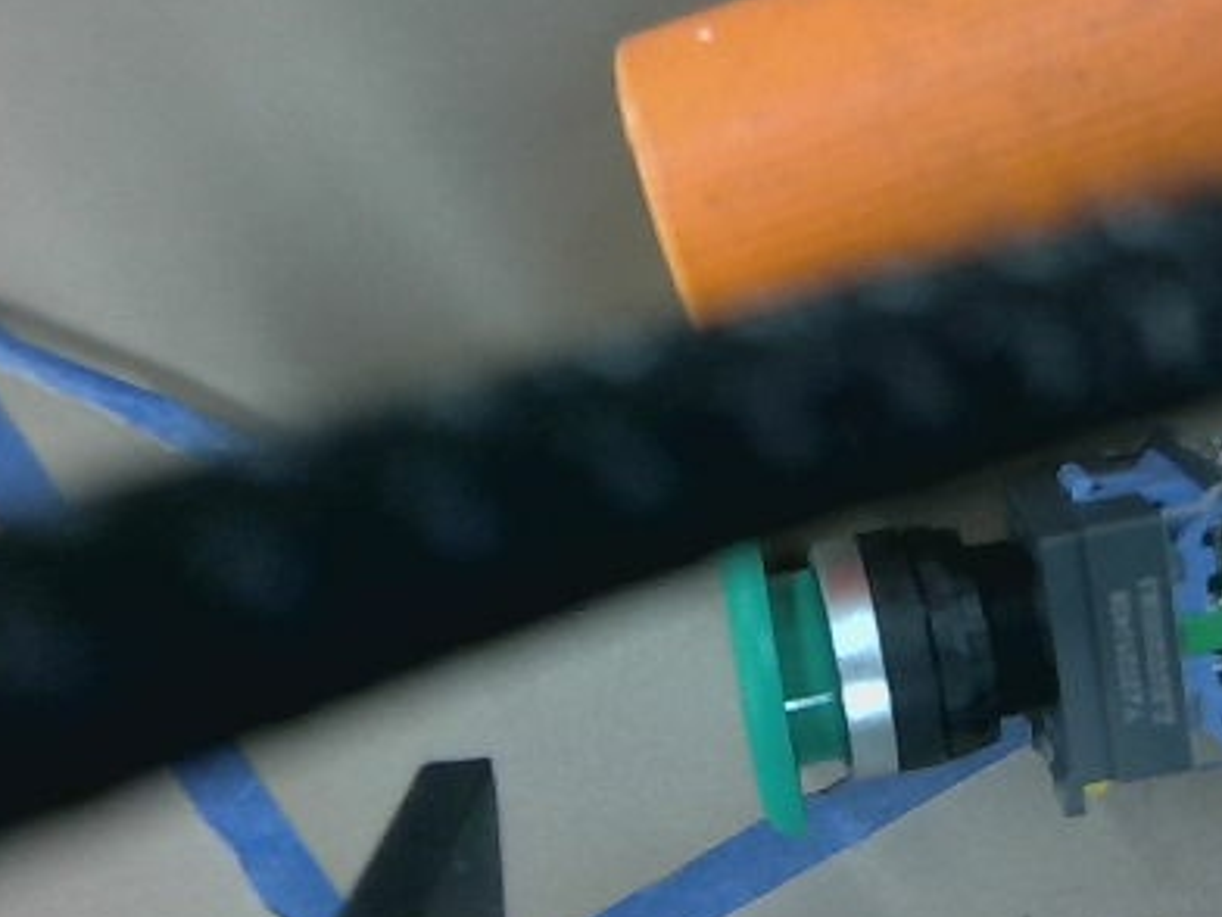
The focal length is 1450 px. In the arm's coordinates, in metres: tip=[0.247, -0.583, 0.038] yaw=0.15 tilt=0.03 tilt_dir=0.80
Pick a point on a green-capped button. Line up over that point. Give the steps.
Green-capped button: pixel (1058, 653)
Going straight down, the gripper lands at: (920, 747)
Gap right in the image ≈ 0.017 m
Gap up in the image ≈ 0.011 m
Image right, in the arm's axes = (cos(yaw), sin(yaw)) = (cos(0.15), sin(0.15)) = (0.989, 0.149)
Image up, in the arm's axes = (-sin(yaw), cos(yaw)) = (-0.149, 0.989)
Move = gap right × image right + gap up × image up = 0.017 × (0.989, 0.149) + 0.011 × (-0.149, 0.989) = (0.015, 0.013) m
Goal = tip + move = (0.247, -0.583) + (0.015, 0.013) = (0.262, -0.570) m
Length of the move = √(0.015² + 0.013²) = 0.01985 m
Lined up already (within 0.02 m)? 0.01985 < 0.02, so yes
